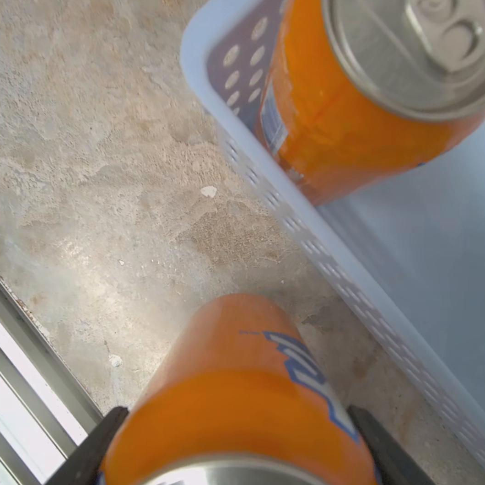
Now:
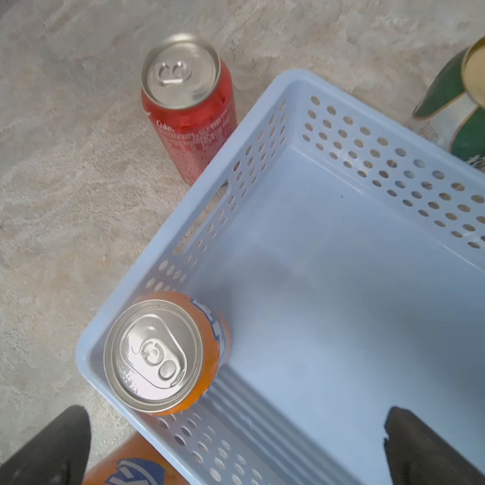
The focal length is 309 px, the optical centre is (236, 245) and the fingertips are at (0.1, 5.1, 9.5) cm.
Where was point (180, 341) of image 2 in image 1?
out of view
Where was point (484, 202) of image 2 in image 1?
out of view
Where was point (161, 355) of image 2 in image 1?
[452, 4]
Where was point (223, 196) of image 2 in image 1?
out of view
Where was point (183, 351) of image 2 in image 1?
out of view
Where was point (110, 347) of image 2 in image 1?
out of view
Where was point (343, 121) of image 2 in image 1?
out of view
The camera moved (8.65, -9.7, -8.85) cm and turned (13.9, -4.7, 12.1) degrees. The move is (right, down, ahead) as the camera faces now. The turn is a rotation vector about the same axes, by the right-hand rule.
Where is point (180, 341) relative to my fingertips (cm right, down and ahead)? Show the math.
In image 1: out of view, so can't triangulate
Depth by eye ≈ 16.7 cm
Right of the camera ≈ -3.0 cm
Down from the camera ≈ 4.8 cm
Offset = (right, down, depth) - fingertips = (-3.0, 4.8, 16.7) - (0.1, 5.1, 9.5) = (-3.1, -0.3, 7.2) cm
Between the fingers? no
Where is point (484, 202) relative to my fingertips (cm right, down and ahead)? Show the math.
In image 1: out of view, so can't triangulate
Depth by eye ≈ 21.2 cm
Right of the camera ≈ 17.1 cm
Down from the camera ≈ -2.8 cm
Offset = (right, down, depth) - fingertips = (17.1, -2.8, 21.2) - (0.1, 5.1, 9.5) = (17.0, -7.9, 11.7) cm
Between the fingers? no
